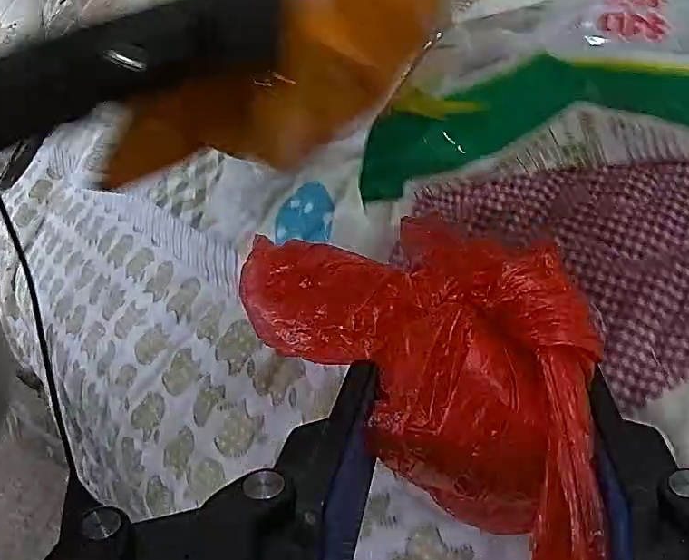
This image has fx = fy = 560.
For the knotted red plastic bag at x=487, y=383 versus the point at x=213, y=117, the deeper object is the point at x=213, y=117.
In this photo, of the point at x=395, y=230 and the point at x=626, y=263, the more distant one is the point at x=395, y=230.
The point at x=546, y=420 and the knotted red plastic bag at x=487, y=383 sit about 1.2 centimeters from each other.
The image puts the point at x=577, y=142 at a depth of 15.3 centimeters.
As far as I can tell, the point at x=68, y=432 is 24.3 centimeters from the camera.
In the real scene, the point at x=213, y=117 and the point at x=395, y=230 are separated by 8.0 centimeters, point to point.
